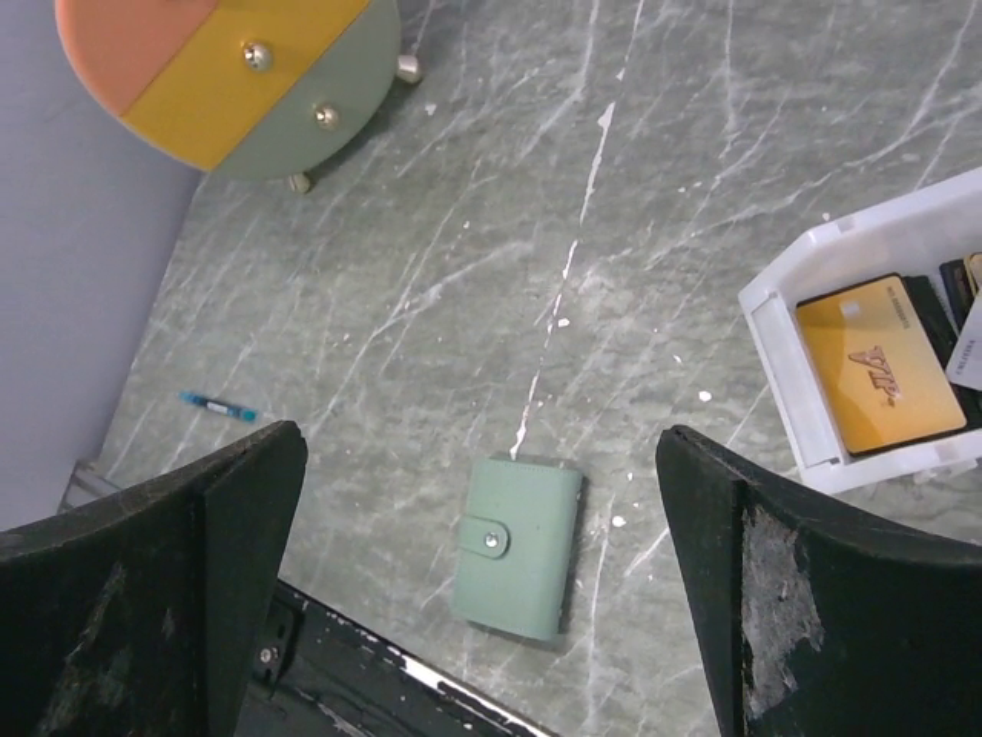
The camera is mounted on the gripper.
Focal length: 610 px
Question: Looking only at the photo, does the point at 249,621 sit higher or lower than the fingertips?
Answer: The point at 249,621 is lower in the photo.

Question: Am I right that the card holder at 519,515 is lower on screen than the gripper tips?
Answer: Yes.

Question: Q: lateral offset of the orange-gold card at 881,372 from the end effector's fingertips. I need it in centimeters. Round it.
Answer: 20 cm to the right, approximately.

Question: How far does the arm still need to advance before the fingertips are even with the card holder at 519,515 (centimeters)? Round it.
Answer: Still 9 cm.

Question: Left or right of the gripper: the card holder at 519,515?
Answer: Going by the photo, right.

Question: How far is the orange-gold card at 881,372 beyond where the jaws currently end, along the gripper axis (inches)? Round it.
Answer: Still 5 in.

